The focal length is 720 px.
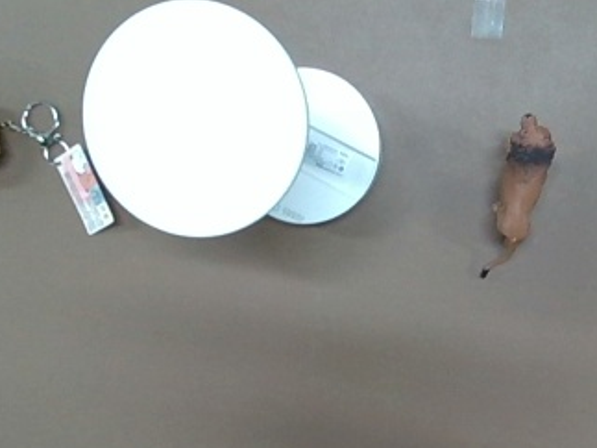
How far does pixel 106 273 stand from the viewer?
0.63 meters

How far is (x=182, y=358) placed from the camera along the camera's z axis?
62.5cm

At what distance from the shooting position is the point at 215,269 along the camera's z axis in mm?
614

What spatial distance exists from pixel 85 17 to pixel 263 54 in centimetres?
30.0

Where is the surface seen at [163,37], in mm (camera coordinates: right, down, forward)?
(-66, -91, 376)

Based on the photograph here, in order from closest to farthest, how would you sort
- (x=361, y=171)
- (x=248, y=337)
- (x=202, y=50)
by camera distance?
1. (x=202, y=50)
2. (x=361, y=171)
3. (x=248, y=337)

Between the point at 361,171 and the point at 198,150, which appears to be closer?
the point at 198,150

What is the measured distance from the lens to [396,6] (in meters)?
0.57

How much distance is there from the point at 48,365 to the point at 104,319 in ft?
0.22

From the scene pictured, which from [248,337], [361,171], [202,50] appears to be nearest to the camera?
[202,50]

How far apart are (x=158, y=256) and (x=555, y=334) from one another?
339 mm

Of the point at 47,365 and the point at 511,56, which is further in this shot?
the point at 47,365

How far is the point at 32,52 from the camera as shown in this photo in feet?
2.05

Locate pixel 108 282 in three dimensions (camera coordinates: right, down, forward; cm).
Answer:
(-16.1, 5.1, 63.0)

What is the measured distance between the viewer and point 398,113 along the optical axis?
578mm

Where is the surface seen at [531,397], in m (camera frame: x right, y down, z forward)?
(0.196, 0.145, 0.576)

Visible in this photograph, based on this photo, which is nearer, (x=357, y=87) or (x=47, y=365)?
(x=357, y=87)

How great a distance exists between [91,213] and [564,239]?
39.1 cm

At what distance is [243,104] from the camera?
1.223 ft

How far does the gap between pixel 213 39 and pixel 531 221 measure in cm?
31.2

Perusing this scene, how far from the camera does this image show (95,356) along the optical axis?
638 mm

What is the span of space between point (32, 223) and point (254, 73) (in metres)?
0.34

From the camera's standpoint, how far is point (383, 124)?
1.904 feet
